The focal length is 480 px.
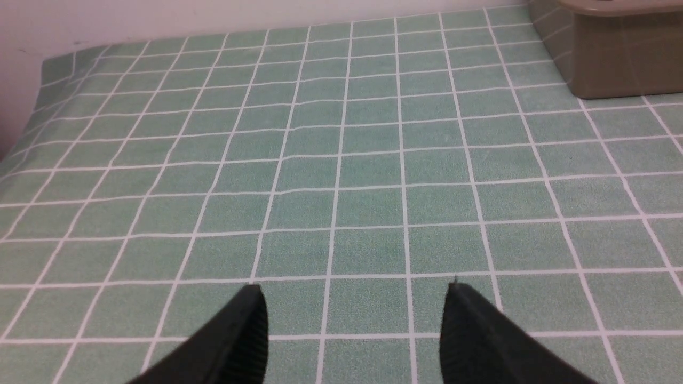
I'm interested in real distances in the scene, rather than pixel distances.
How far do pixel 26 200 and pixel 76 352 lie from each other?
0.510 ft

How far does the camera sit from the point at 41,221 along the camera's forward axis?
1.112 ft

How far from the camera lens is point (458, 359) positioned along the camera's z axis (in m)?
0.104

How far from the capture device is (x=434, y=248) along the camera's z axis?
28.9 centimetres

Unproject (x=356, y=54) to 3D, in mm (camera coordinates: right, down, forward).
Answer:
(12, -142, 475)

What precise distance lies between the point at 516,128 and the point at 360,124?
4.73 inches

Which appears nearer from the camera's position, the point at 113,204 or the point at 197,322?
the point at 197,322

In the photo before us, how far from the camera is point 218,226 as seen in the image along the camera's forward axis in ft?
1.049

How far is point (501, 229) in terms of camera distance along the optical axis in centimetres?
29.5

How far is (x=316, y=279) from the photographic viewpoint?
0.920 feet

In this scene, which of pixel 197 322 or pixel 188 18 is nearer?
pixel 197 322

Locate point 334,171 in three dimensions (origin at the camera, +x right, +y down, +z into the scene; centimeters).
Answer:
(-0.6, -1.9, 35.0)

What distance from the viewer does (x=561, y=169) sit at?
0.329m

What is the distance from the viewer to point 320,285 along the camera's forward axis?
0.908 feet

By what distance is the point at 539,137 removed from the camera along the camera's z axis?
356mm

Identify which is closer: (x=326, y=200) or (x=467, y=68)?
(x=326, y=200)

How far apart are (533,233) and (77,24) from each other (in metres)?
0.523

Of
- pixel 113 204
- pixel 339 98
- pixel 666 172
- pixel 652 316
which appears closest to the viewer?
pixel 652 316

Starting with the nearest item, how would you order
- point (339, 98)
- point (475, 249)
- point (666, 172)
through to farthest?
point (475, 249) < point (666, 172) < point (339, 98)

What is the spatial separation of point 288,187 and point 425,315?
0.453ft

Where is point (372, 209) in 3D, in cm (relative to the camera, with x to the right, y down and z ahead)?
(1.9, 0.7, 31.8)

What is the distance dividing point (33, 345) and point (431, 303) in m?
0.219

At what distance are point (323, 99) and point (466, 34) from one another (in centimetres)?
17.1
